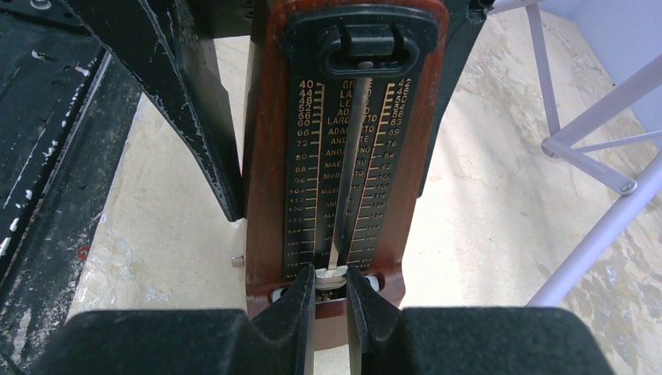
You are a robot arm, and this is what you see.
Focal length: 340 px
which is deeper pixel (624, 306) or pixel (450, 85)
=> I think pixel (624, 306).
What depth would a depth sensor at the camera report for pixel (307, 245)?
=> Maybe 13.1 cm.
camera to pixel (379, 279) distance pls
=> It's about 15.0 cm away.
Estimate depth: pixel (180, 119).
=> 10.5 cm, roughly.
